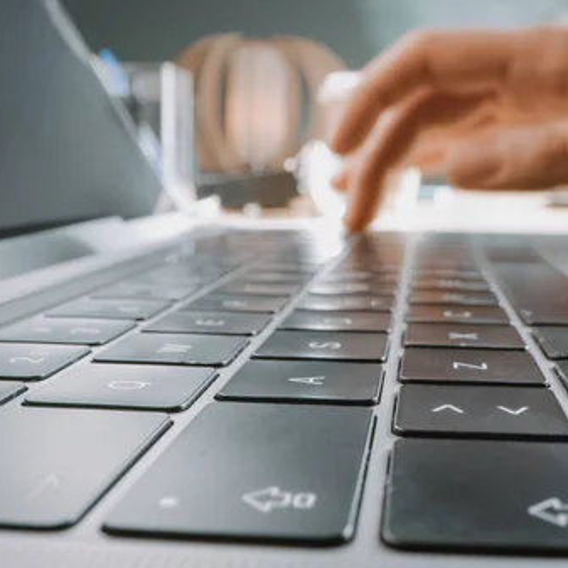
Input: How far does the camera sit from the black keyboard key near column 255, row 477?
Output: 0.088 m
